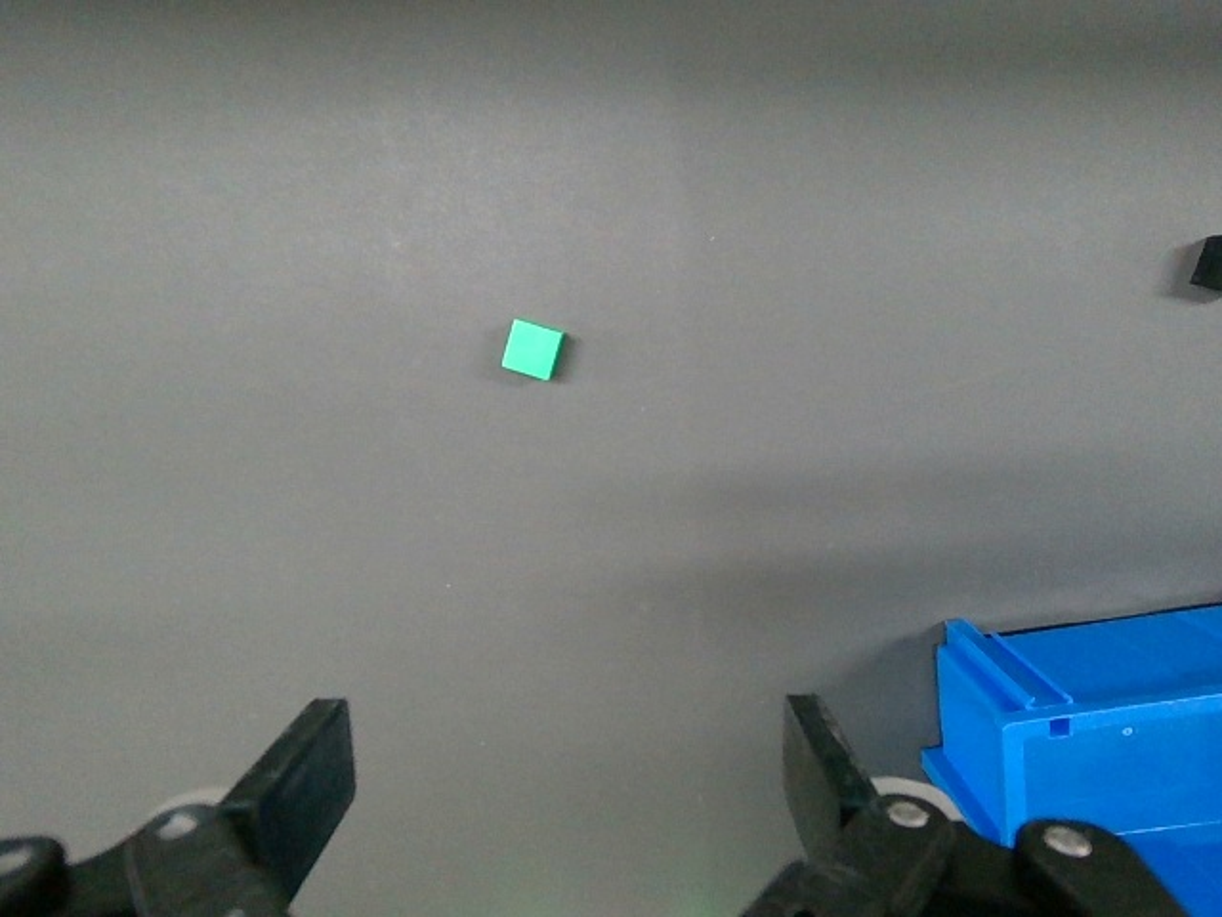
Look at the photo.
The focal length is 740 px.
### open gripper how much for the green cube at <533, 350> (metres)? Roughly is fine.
approximately 0.04 m

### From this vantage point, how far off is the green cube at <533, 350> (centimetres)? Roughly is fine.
approximately 53 cm

